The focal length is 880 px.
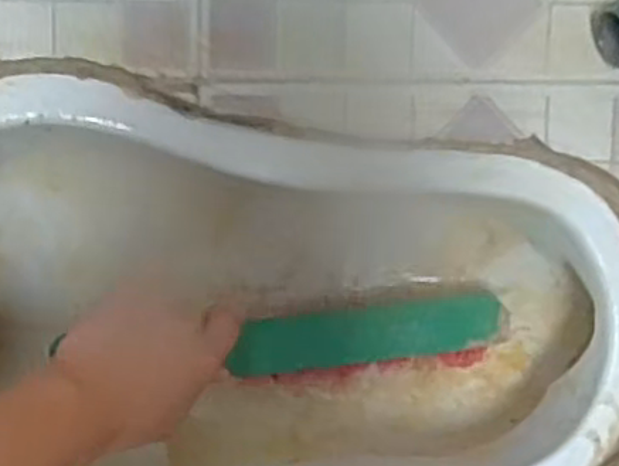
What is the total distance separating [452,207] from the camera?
0.608 meters

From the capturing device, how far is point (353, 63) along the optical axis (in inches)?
19.10

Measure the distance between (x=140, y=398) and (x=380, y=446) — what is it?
0.745ft

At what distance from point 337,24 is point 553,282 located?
0.762 feet

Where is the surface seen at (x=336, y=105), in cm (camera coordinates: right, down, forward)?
(1.3, -6.7, 48.3)

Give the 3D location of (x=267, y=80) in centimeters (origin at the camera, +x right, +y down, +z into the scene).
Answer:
(-2.4, -8.0, 47.5)

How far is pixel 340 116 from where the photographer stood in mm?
484

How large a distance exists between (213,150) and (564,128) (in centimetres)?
18.8

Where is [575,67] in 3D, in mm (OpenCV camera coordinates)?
(138, -86, 504)

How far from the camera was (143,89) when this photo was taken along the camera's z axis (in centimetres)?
46.6

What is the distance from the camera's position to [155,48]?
46.4cm

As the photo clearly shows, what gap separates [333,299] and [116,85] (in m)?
0.233

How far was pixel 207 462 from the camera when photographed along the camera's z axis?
0.587 m

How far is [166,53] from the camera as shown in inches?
18.30

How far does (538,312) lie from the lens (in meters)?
0.605

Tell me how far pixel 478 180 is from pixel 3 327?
14.53 inches

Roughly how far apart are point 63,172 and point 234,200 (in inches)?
4.66

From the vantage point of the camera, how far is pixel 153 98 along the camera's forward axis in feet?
1.536
